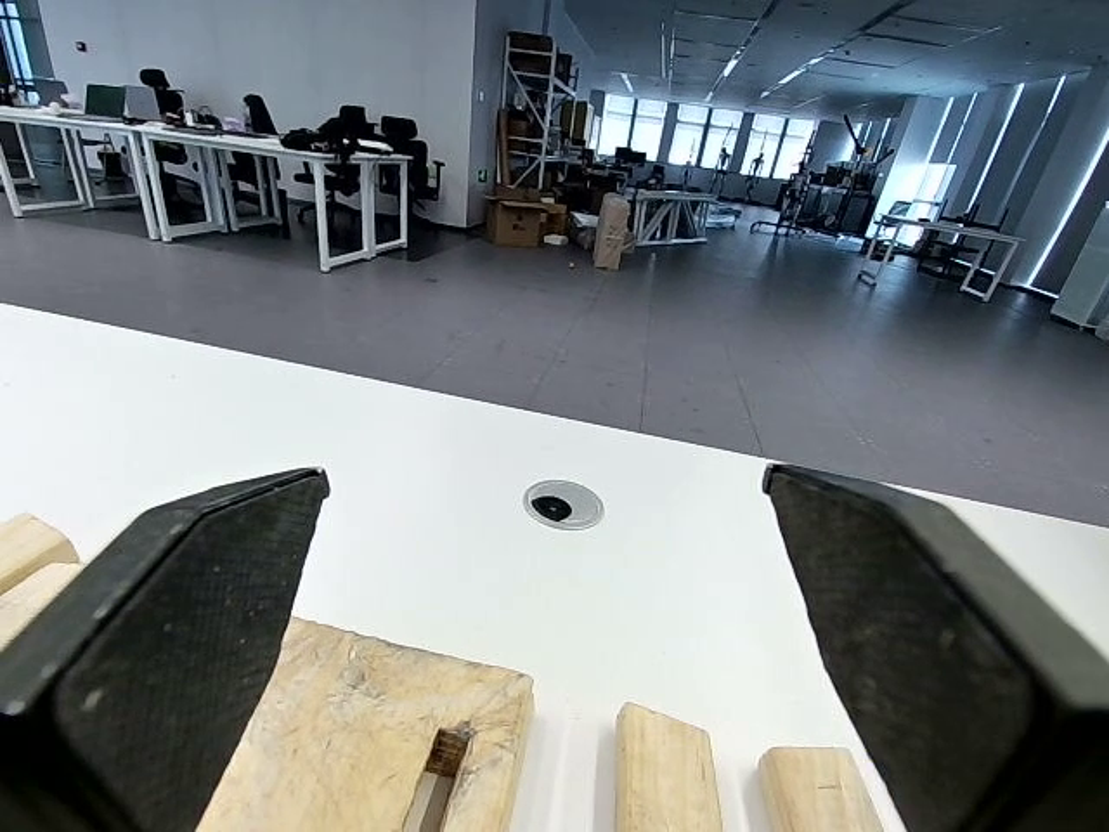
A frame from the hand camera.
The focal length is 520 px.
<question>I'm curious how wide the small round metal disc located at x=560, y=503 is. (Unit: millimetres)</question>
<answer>To fit around the small round metal disc located at x=560, y=503, the fingers should spread 55 millimetres.</answer>
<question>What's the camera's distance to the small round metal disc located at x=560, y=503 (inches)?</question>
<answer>Looking through the camera, the small round metal disc located at x=560, y=503 is about 14.6 inches away.</answer>
